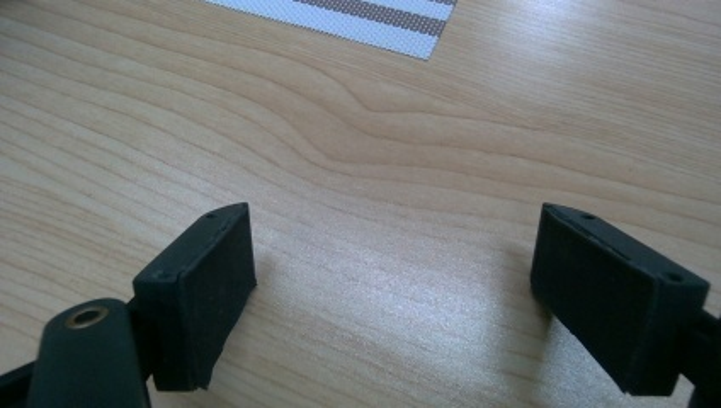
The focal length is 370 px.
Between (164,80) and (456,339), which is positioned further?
(164,80)

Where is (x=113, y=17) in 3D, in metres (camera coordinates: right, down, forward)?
(-0.109, -0.083, 0.162)

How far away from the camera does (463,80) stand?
0.14m

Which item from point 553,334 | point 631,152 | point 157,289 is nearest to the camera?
point 157,289

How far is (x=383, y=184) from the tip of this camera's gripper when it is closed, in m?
0.02

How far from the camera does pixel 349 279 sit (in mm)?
107

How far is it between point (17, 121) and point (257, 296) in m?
0.12

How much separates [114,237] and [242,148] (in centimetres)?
4.8

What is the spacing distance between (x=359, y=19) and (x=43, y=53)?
132mm

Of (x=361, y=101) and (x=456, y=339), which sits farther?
(x=361, y=101)

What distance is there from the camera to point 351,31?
0.507 ft

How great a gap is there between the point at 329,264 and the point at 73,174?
0.309 ft

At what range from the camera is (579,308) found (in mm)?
73

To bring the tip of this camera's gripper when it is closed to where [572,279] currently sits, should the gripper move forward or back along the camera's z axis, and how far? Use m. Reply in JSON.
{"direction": "back", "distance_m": 0.037}

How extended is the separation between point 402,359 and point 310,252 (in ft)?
0.13

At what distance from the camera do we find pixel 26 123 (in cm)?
13.5

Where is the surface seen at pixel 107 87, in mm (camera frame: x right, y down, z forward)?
(-98, -46, 143)

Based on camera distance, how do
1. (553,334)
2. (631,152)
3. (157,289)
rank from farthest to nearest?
(631,152) → (553,334) → (157,289)

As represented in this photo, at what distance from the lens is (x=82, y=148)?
0.13 metres

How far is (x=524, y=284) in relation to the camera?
10.5 cm

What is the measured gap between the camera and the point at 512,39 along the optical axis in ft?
0.50

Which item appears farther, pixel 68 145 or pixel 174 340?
pixel 68 145

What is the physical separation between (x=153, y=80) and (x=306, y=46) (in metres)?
0.06

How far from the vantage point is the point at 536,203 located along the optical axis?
0.12 m

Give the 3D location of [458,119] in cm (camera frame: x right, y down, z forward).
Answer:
(3.6, -3.1, 13.3)

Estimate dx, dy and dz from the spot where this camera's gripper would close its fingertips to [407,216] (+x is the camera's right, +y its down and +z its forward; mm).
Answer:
(6, -5, 3)

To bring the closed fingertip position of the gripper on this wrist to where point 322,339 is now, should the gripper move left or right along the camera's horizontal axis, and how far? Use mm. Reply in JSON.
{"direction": "left", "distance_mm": 19}
